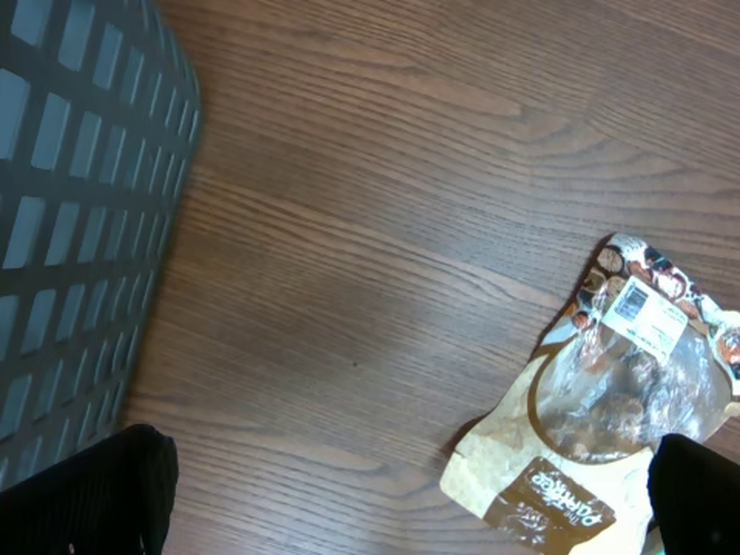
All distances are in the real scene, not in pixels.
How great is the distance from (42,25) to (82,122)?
0.04 meters

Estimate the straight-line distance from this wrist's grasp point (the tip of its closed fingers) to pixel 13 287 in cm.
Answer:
17.3

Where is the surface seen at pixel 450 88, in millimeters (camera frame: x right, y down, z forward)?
(59, -137, 360)

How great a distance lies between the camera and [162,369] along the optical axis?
1.241 feet

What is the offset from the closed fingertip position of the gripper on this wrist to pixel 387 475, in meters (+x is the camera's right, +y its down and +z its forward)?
(0.007, 0.115, 0.281)

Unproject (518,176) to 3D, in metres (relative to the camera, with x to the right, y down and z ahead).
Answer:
(0.110, -0.074, 0.361)

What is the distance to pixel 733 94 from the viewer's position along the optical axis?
0.35 m

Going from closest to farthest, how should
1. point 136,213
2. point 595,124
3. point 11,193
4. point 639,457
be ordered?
point 11,193, point 136,213, point 639,457, point 595,124

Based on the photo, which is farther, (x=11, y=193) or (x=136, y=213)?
(x=136, y=213)

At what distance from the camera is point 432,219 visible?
36.5cm

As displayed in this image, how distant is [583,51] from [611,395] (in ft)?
0.82

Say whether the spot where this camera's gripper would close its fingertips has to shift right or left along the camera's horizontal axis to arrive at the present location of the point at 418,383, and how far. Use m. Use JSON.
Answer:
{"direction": "right", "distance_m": 0.030}

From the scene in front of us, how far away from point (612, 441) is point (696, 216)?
0.589 feet

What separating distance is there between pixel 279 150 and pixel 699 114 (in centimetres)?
31.2

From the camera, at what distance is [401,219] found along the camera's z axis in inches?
14.39

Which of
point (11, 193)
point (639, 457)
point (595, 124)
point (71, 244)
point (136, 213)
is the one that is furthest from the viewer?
point (595, 124)

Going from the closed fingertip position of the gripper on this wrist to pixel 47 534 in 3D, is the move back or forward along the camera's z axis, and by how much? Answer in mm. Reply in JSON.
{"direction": "back", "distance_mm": 26}

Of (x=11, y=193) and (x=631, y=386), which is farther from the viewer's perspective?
(x=631, y=386)

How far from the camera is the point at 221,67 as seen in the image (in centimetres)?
36.5

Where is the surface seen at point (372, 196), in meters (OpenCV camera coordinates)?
(0.002, -0.059, 0.366)

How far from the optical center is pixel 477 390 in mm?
370

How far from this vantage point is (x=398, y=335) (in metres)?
0.37

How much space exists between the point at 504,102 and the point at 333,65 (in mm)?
127

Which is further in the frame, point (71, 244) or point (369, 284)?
point (369, 284)

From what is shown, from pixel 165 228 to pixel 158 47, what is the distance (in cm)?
12.7

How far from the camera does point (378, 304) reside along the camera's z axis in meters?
0.37

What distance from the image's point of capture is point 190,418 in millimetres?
379
